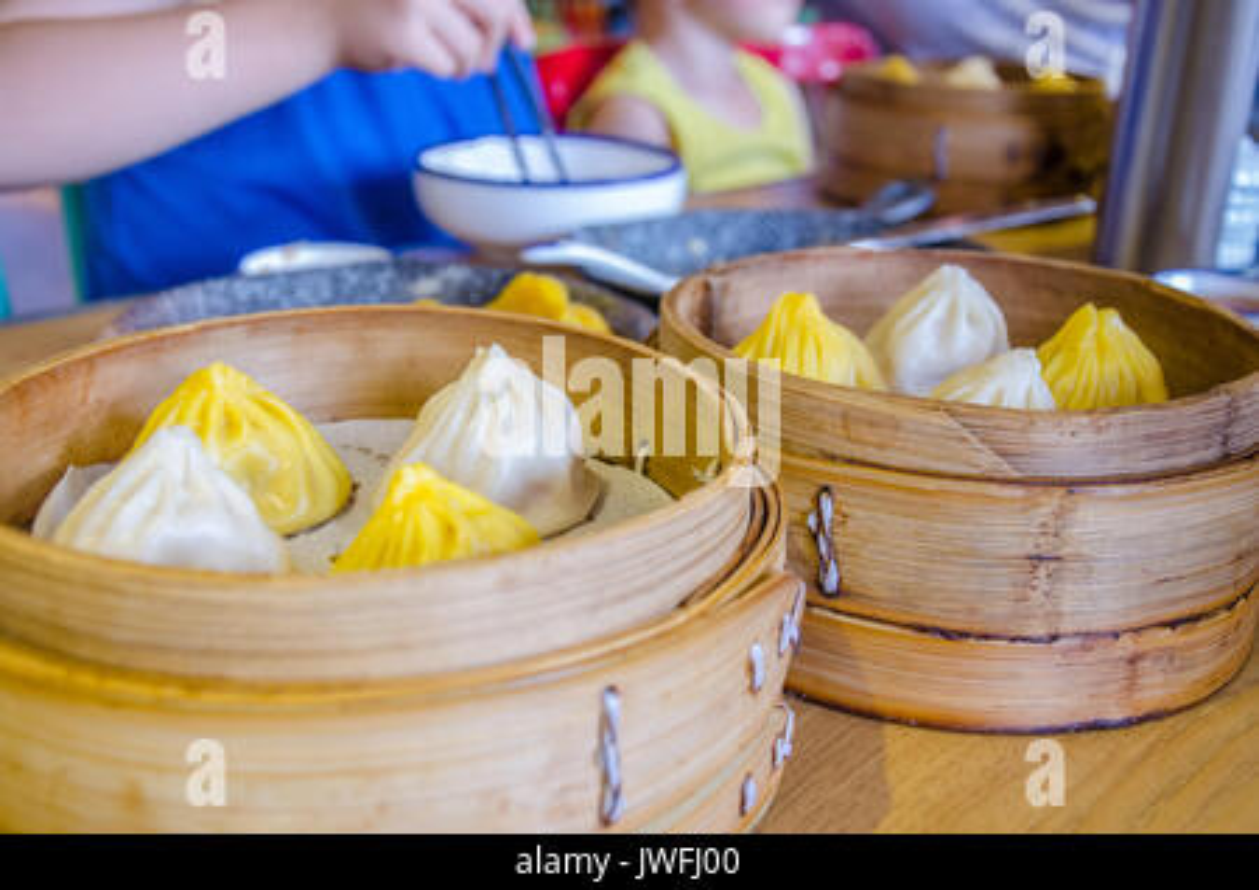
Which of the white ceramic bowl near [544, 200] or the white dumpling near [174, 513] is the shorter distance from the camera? the white dumpling
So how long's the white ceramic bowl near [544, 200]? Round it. around 12cm
